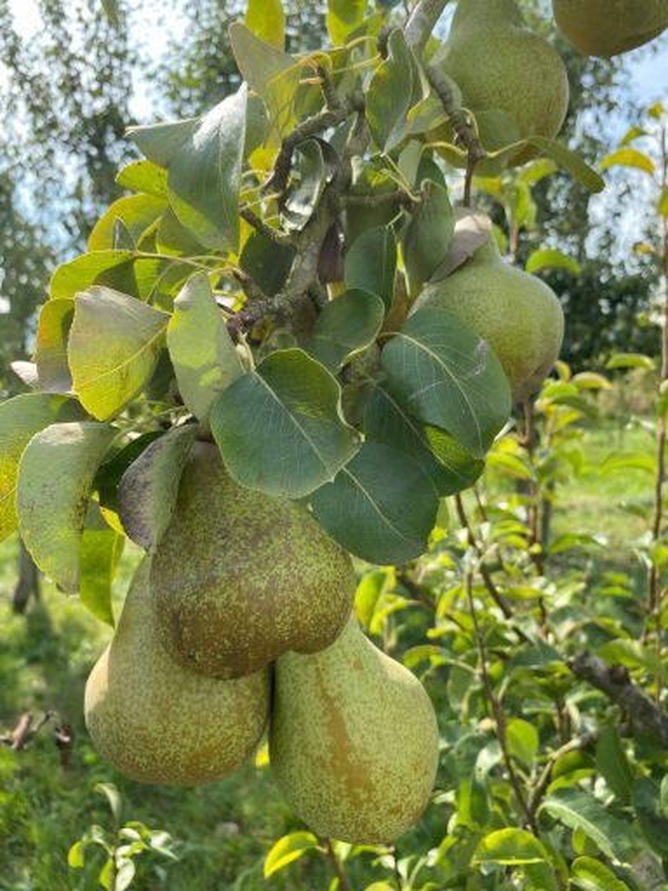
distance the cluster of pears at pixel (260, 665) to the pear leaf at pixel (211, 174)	19.1 cm
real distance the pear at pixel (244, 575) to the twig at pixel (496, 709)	47.1 cm
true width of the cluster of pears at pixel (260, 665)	12.6 cm
